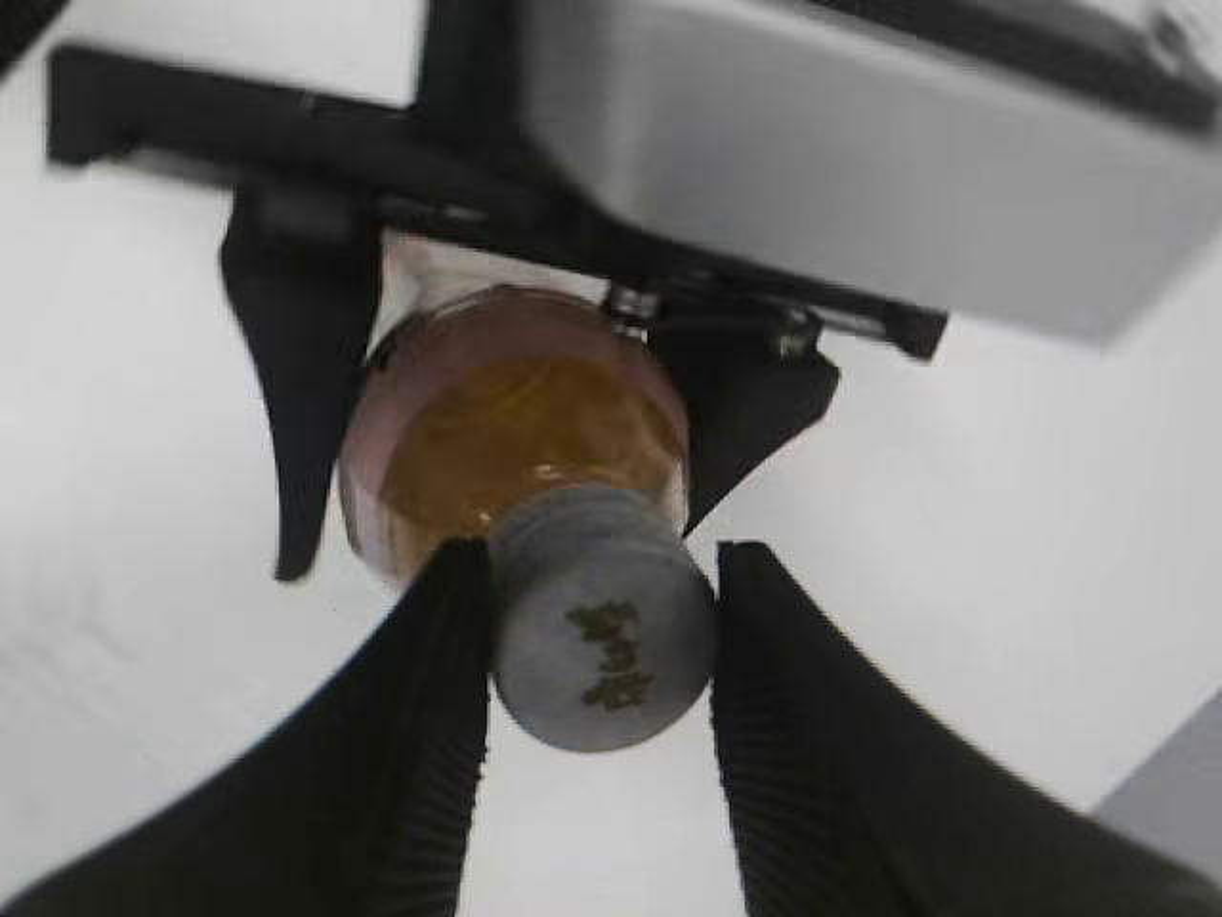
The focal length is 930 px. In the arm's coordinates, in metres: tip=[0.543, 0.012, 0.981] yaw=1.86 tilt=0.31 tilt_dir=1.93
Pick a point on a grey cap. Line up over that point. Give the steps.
Grey cap: at (606, 646)
Going straight down, the gripper lands at: (606, 620)
Gap right in the image ≈ -0.004 m
Gap up in the image ≈ 0.003 m
Image right, in the arm's axes = (cos(yaw), sin(yaw)) = (cos(1.86), sin(1.86)) = (-0.285, 0.958)
Image up, in the arm's axes = (-sin(yaw), cos(yaw)) = (-0.958, -0.285)
Move = gap right · image right + gap up · image up = -0.004 · (-0.285, 0.958) + 0.003 · (-0.958, -0.285) = (-0.002, -0.005) m
Target = tip + move = (0.543, 0.012) + (-0.002, -0.005) = (0.541, 0.007) m
Distance to move = √((-0.002)² + (-0.005)²) = 0.005 m
Lined up already (within 0.02 m)? 0.005 < 0.02, so yes
